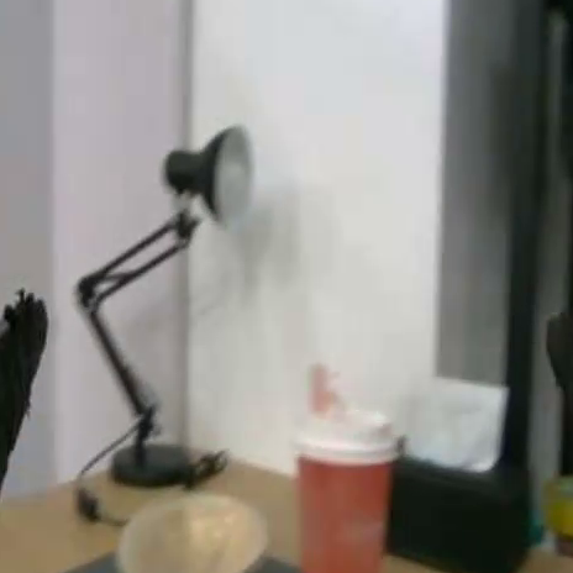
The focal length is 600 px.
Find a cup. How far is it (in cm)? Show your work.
Location: (342, 562)
Edges: (300, 538), (385, 547)
Apparent size = sqrt((385 - 300)^2 + (547 - 538)^2) = 85 px
Actual size ≈ 6.8 cm
Distance from the camera = focal length * actual size / apparent size = 600 * 6.8 / 85 = 48.0 cm
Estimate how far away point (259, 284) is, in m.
1.126
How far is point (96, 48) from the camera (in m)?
1.344
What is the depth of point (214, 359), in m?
1.202
